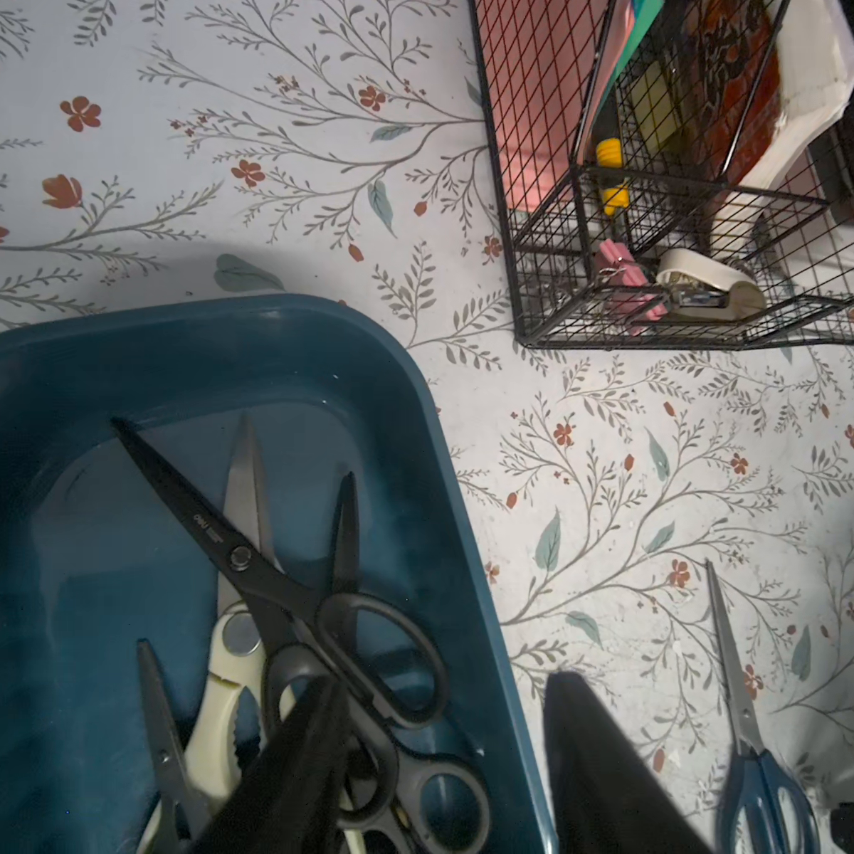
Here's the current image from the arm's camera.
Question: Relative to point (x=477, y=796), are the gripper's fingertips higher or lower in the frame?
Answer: higher

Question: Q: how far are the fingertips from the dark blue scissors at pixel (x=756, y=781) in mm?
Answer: ~275 mm

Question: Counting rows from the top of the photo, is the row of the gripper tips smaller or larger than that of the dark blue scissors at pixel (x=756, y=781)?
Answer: smaller

